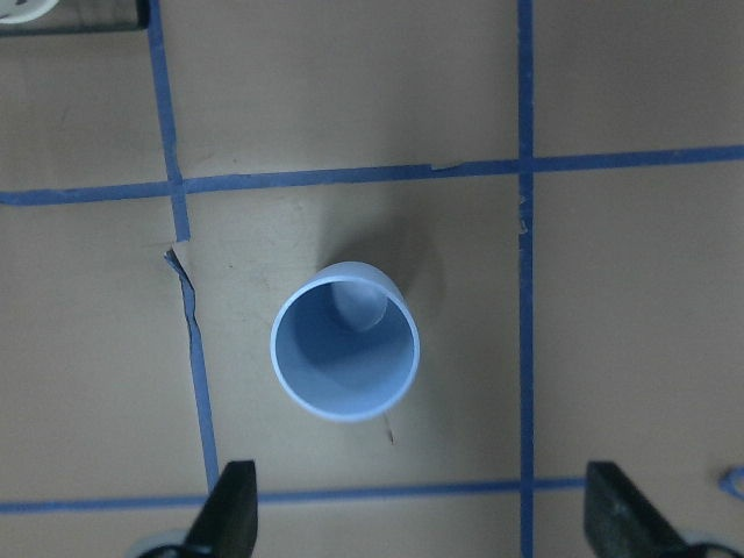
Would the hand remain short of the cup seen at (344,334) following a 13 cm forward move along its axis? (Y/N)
Y
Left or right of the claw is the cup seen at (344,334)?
The cup seen at (344,334)? left.
